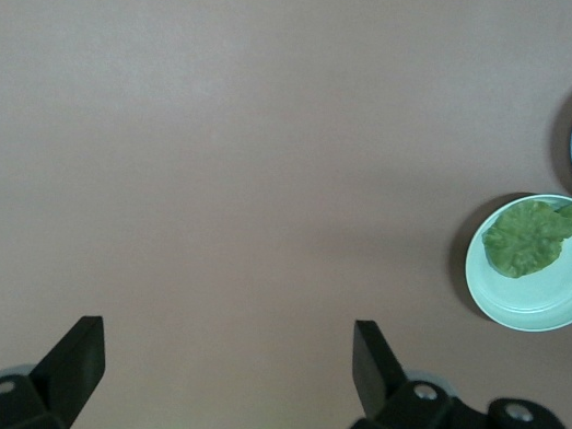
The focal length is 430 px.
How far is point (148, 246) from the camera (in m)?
0.637
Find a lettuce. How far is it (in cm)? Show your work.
Location: (528, 235)
Opposite edges: (510, 205), (562, 251)
Size in the image = √((562 − 510)² + (251 − 205)²) = 69 px
Physical size ≈ 9.9 cm
Depth = focal length × physical size / size in the image = 430 × 9.9 / 69 = 61.7 cm
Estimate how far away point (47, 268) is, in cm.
65.4
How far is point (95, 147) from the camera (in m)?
0.616
